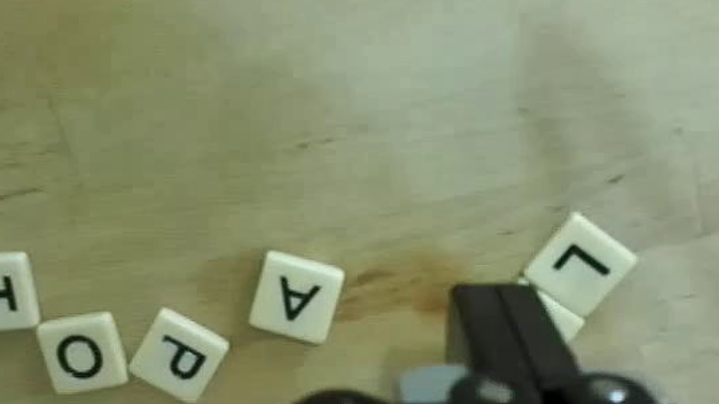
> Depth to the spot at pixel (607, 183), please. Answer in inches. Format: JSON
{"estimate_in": 9}
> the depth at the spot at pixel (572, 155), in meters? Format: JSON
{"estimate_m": 0.22}
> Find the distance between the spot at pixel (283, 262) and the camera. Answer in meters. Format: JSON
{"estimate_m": 0.23}
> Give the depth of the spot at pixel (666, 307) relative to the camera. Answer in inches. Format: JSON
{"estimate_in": 9}
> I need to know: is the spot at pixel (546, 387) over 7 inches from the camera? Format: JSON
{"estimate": false}
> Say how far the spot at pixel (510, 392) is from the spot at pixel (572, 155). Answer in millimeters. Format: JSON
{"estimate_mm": 106}
